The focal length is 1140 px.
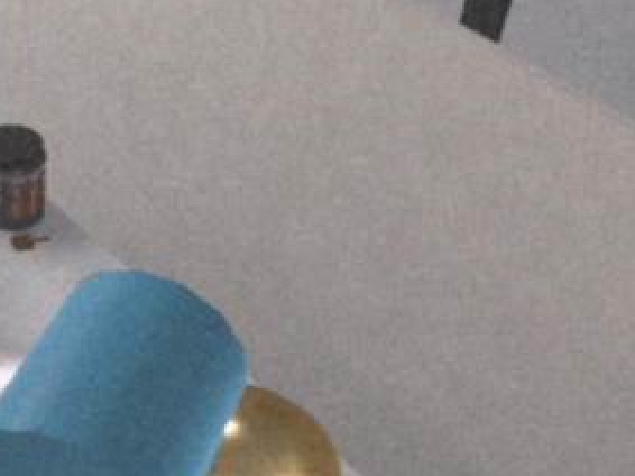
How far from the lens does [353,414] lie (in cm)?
164.7

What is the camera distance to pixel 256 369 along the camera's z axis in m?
1.773

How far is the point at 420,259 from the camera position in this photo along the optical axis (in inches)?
56.25

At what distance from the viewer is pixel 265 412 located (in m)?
1.117
